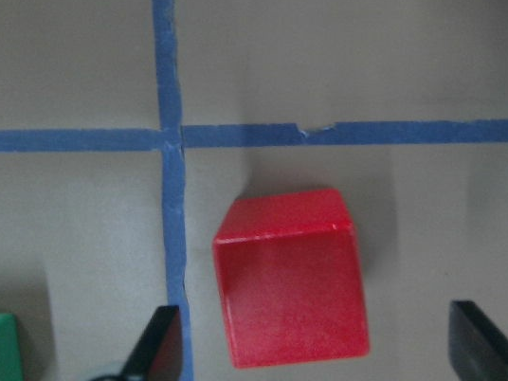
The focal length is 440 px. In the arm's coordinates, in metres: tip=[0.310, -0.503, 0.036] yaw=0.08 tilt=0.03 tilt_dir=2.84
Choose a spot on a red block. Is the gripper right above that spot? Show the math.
Red block: at (287, 263)
Where the gripper would land: (312, 312)
Offset right in the picture ~ -0.008 m
Offset up in the picture ~ 0.023 m
Picture right, in the arm's axes = (cos(yaw), sin(yaw)) = (cos(0.08), sin(0.08)) = (0.997, 0.080)
Picture up, in the arm's axes = (-sin(yaw), cos(yaw)) = (-0.080, 0.997)
Move = offset right * picture right + offset up * picture up = -0.008 * (0.997, 0.080) + 0.023 * (-0.080, 0.997) = (-0.010, 0.022) m
Goal = tip + move = (0.310, -0.503) + (-0.010, 0.022) = (0.300, -0.481) m
Length of the move = sqrt((-0.010)**2 + 0.022**2) = 0.024 m
Lined up (within 0.02 m)? 0.024 >= 0.02, so no
